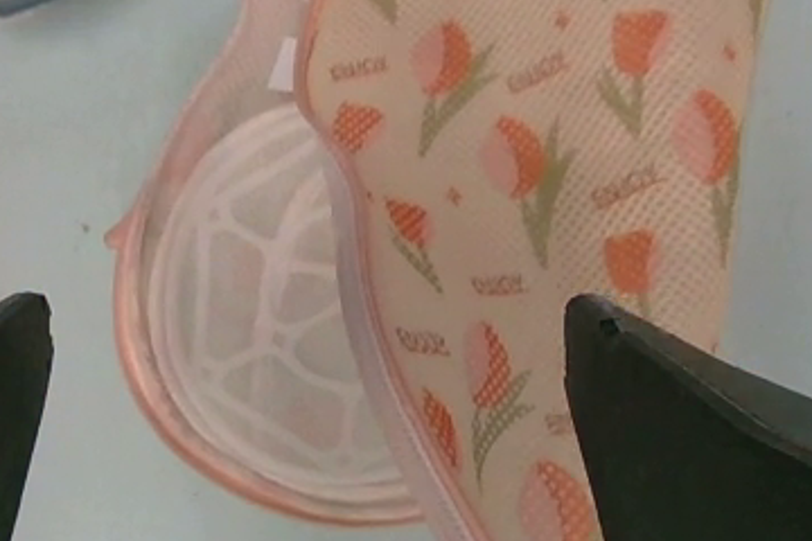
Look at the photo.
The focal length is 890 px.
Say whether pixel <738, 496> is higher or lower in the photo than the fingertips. Lower.
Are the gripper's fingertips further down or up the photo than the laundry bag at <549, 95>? Down.
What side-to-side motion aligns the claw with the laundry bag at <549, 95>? Right by 0.082 m.
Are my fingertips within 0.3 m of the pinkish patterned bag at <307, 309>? Yes.
